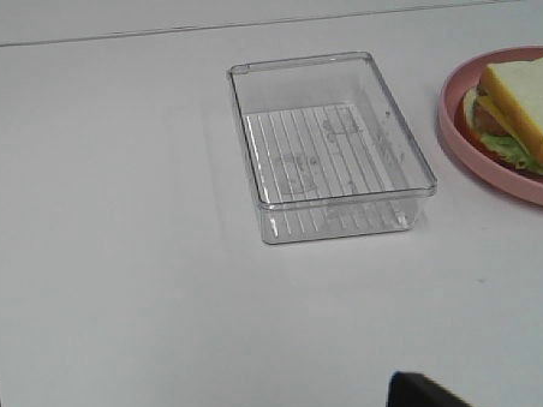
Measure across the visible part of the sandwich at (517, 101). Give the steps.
Real size ≈ 9.7 cm
Edge pixels: (517, 61), (517, 169)
Size in pixels = 169 − 61 = 108 px
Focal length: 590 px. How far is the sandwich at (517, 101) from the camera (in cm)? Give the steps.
Distance from the camera = focal length × real size / size in pixels = 590 × 9.7 / 108 = 53.0 cm
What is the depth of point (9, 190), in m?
0.532
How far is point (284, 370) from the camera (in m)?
0.400
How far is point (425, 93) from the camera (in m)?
0.594
